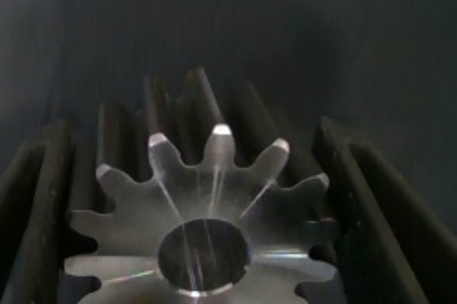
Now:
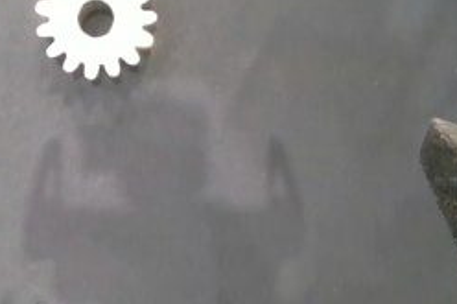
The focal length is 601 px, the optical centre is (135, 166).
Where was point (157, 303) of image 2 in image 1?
out of view
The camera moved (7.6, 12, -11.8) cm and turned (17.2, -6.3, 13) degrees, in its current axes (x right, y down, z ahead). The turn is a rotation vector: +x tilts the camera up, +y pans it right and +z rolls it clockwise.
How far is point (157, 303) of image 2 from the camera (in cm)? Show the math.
In image 1: out of view, so can't triangulate
Estimated depth ≈ 29.1 cm
